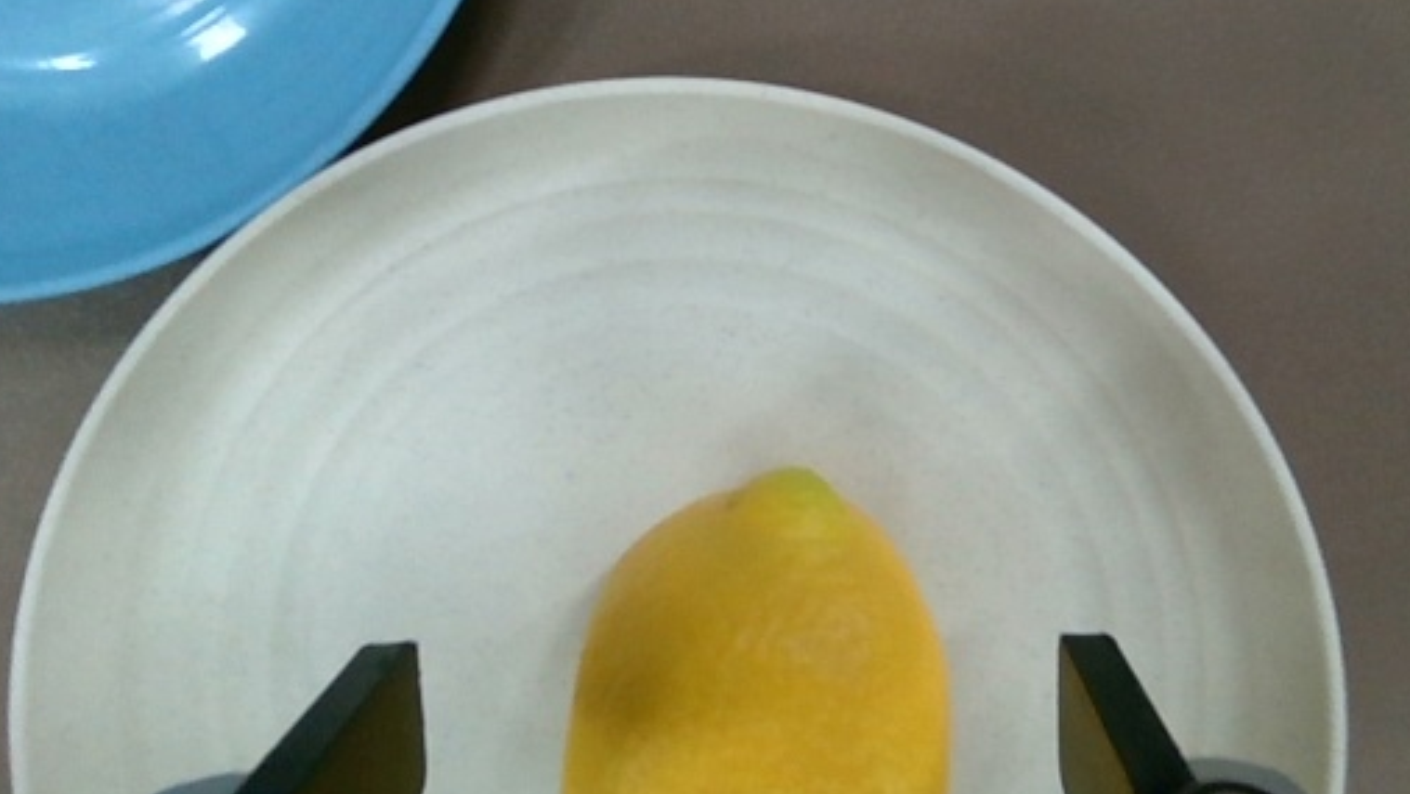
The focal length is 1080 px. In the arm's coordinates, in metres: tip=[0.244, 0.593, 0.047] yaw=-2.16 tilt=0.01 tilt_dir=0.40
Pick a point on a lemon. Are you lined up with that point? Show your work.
Lemon: at (756, 703)
Going straight down, the gripper lands at: (741, 655)
Error right in the picture ≈ 0.003 m
Error up in the picture ≈ 0.001 m
Picture right, in the arm's axes = (cos(yaw), sin(yaw)) = (cos(-2.16), sin(-2.16)) = (-0.556, -0.831)
Picture up, in the arm's axes = (-sin(yaw), cos(yaw)) = (0.831, -0.556)
Move = error right · picture right + error up · picture up = 0.003 · (-0.556, -0.831) + 0.001 · (0.831, -0.556) = (-0.001, -0.003) m
Target = tip + move = (0.244, 0.593) + (-0.001, -0.003) = (0.243, 0.590) m
Length of the move = √((-0.001)² + (-0.003)²) = 0.003 m
Lined up (within 0.02 m)? 0.003 < 0.02, so yes
